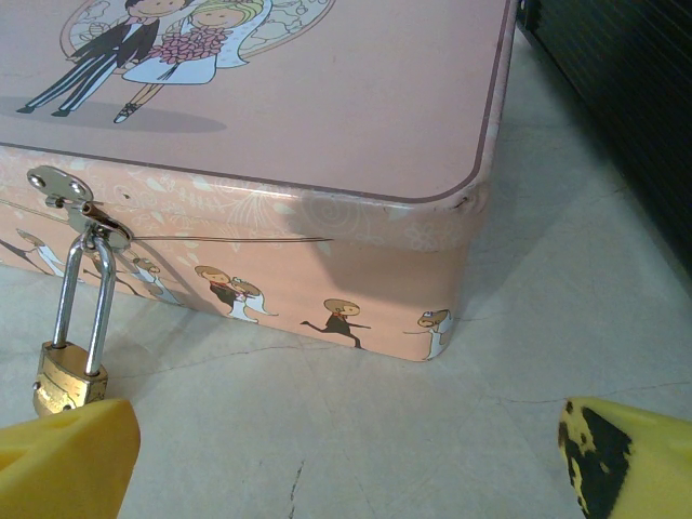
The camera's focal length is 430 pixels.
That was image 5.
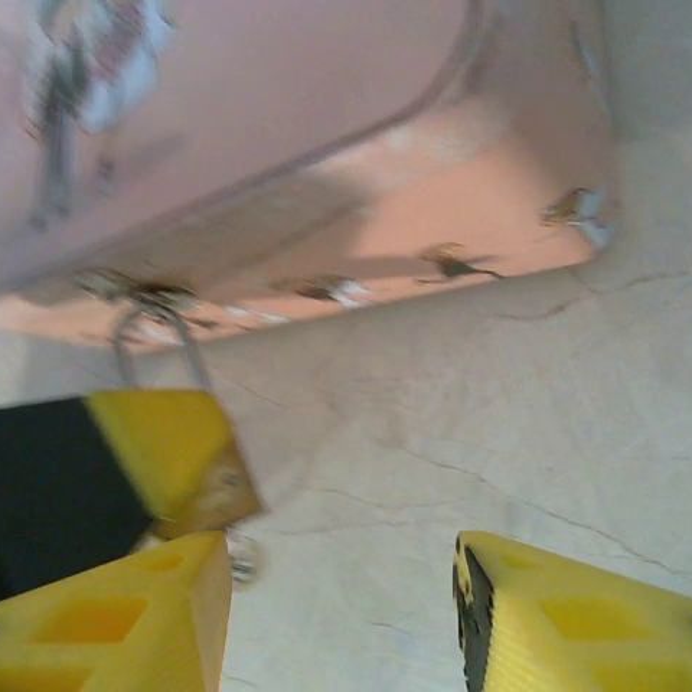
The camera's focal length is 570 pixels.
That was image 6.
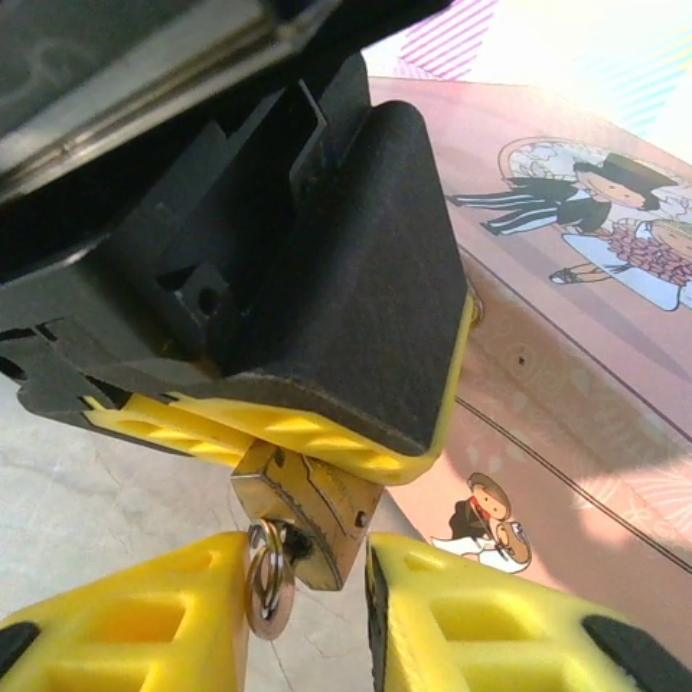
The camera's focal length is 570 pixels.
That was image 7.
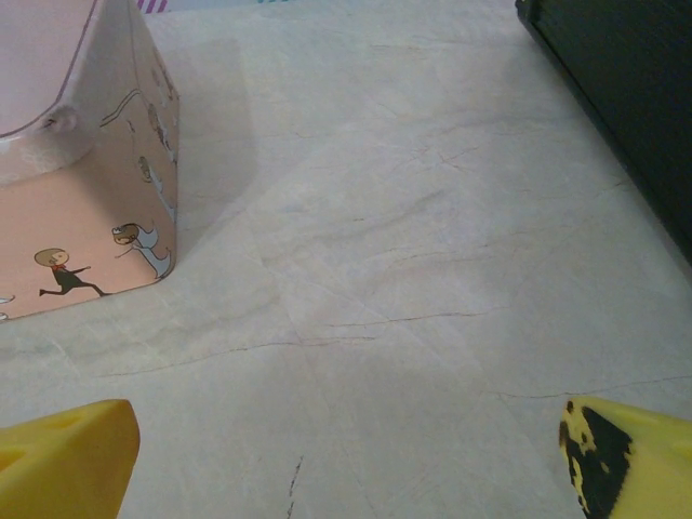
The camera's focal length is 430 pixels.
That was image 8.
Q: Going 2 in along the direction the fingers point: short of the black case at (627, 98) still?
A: yes
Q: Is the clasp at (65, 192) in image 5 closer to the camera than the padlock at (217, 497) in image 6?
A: yes
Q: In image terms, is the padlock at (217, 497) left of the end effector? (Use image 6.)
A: yes
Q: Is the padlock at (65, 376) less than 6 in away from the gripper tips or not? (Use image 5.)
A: yes
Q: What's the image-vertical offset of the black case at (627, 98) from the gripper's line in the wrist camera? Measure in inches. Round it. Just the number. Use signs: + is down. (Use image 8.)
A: -2
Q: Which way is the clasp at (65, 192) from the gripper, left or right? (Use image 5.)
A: left
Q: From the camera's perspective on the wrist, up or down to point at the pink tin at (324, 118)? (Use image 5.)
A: up
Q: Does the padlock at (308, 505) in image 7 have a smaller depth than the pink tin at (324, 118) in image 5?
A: yes
